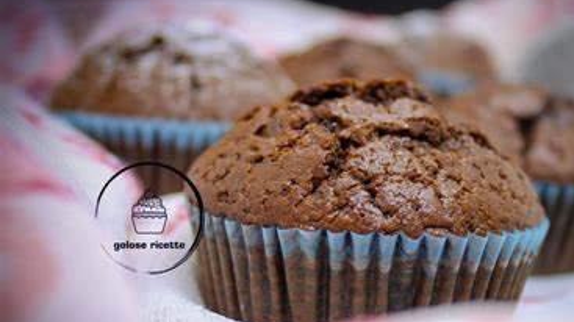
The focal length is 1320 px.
Tell me the distance between the camera and the muffin top at (362, 168). Answer in inches.

Depth: 10.2in.

What's the length of the vector from the muffin paper liner at (354, 272) to the muffin top at (362, 168)? Answer in inches.

Approximately 0.8in.

If I'm looking through this camera, how far away is the muffin paper liner at (354, 272)? Answer in inches.

Maybe 10.2in.

I need to know: is the surface at (491, 243) over 16in from the camera?

No

